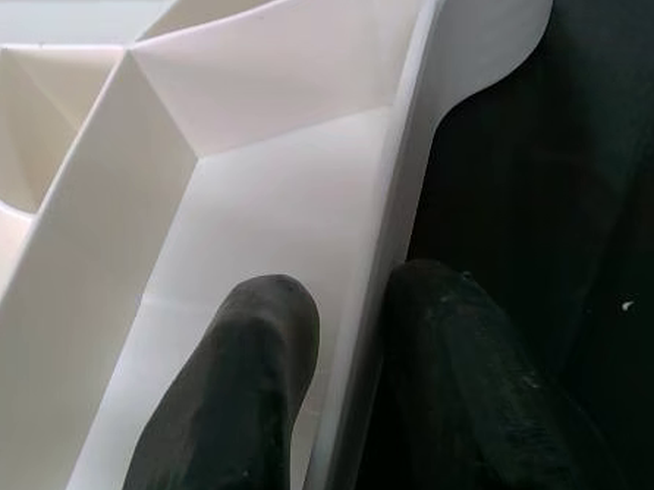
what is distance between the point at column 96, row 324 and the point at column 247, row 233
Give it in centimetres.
My estimate is 3.9 cm.
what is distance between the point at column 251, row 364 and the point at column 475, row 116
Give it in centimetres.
My estimate is 9.3 cm.
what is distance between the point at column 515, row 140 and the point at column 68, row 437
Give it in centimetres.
My estimate is 11.3 cm.
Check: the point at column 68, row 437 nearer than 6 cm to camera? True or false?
false
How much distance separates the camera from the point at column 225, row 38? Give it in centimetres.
Around 13.0 cm.
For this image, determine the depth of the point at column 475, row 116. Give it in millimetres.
Estimated at 138 mm.
